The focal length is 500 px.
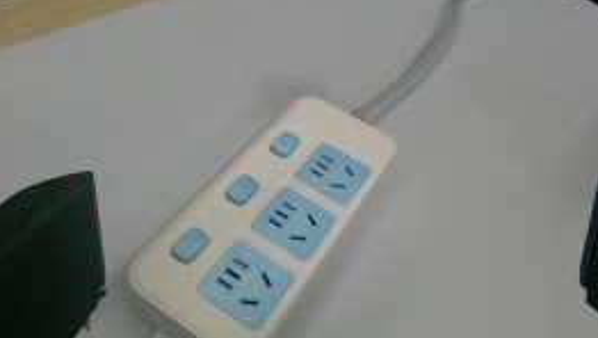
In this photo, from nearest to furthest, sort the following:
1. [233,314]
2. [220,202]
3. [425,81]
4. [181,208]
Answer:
[233,314] → [220,202] → [181,208] → [425,81]

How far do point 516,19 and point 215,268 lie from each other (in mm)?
401

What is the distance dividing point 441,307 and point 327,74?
19.1 cm

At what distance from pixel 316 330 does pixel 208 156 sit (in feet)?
0.410

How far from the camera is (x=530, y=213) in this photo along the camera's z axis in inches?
12.91

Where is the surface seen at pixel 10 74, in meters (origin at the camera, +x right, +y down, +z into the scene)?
(-0.194, -0.064, 0.328)

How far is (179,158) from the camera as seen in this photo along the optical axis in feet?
1.007

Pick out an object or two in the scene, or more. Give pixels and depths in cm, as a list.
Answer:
- strip (263, 234): 24.8 cm

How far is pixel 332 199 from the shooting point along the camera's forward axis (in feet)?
0.880

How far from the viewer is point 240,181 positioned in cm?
26.4

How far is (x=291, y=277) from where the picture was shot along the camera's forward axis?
0.236 metres

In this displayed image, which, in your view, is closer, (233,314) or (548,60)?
(233,314)

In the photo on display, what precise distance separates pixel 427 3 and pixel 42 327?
18.42 inches

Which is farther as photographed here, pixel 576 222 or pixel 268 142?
pixel 576 222

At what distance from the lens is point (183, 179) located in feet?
0.977

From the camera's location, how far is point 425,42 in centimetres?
43.1

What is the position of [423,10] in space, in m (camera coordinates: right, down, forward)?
(0.116, -0.149, 0.461)

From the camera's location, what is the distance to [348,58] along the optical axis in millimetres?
398
